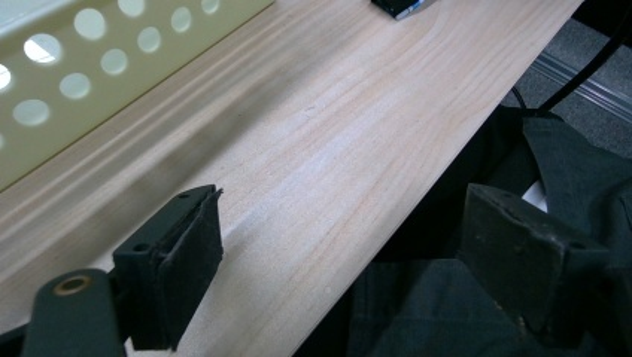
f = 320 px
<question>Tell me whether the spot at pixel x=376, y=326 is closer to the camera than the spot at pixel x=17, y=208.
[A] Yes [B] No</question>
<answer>B</answer>
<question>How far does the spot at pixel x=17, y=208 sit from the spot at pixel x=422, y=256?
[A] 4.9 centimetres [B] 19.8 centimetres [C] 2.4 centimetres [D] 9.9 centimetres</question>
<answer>B</answer>
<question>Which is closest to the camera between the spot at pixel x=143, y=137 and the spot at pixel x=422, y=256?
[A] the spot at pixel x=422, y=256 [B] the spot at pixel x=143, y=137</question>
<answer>B</answer>
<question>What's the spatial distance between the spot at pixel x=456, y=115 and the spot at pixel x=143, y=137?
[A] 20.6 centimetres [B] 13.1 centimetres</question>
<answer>B</answer>
